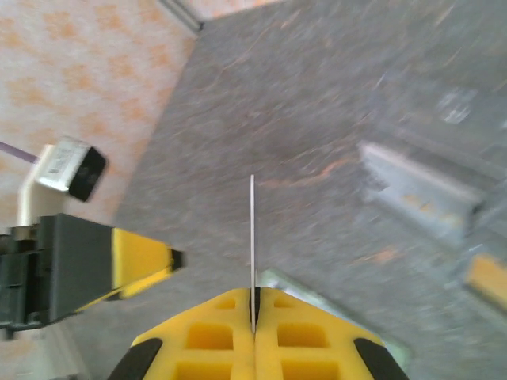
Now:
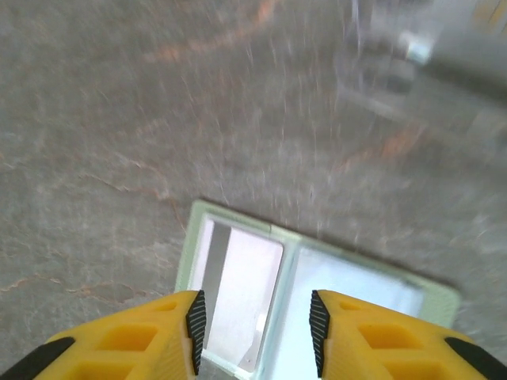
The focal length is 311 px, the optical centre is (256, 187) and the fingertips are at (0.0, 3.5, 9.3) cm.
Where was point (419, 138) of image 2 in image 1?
[396, 255]
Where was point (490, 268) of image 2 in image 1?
[428, 340]
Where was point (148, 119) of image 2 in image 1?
[251, 217]
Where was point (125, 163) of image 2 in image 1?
[231, 240]
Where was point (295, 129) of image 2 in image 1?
[330, 237]
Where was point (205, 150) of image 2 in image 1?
[279, 240]
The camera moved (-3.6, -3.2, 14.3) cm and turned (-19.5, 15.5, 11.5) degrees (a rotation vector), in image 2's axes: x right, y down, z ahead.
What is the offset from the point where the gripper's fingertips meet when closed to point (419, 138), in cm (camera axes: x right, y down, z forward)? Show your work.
Match in image 1: (396, 255)
Lens distortion: small
Without the rotation = (396, 255) rotated by (19.5, -15.5, -11.5) degrees = (303, 128)
Parallax in x = 303 − 419 = -116 px
Pixels from centre = 303 − 256 = 47 px
Depth = (focal length × move right − pixels from centre × move ahead) ÷ parallax = (311 × (-3.6) − 47 × 14.3) ÷ (-116) = (-1119.6 − 672.1) ÷ (-116) = -1791.7 ÷ (-116) = 15.4 cm
Right of the camera = (x − centre x) × depth ÷ focal length = (419 − 256) × 15.4 ÷ 311 = 8.1 cm
Down from the camera = (y − centre y) × depth ÷ focal length = (138 − 187) × 15.4 ÷ 311 = -2.4 cm
From the fingertips = (right, down, depth) − fingertips = (8.1, -2.4, 15.4) − (0.0, 3.5, 9.3) = (8.1, -5.9, 6.1) cm
Between the fingers? no
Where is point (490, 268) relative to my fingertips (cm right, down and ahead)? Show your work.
Match in image 1: (428, 340)
Lens distortion: small
Without the rotation = (428, 340) rotated by (19.5, -15.5, -11.5) degrees = (334, 193)
Parallax in x = 334 − 490 = -156 px
Pixels from centre = 334 − 256 = 78 px
Depth = (focal length × move right − pixels from centre × move ahead) ÷ parallax = (311 × (-3.6) − 78 × 14.3) ÷ (-156) = (-1119.6 − 1115.4) ÷ (-156) = -2235 ÷ (-156) = 14.3 cm
Right of the camera ≈ 10.9 cm
Down from the camera ≈ 3.8 cm
From the fingertips = (right, down, depth) − fingertips = (10.9, 3.8, 14.3) − (0.0, 3.5, 9.3) = (10.9, 0.3, 5.0) cm
Between the fingers? no
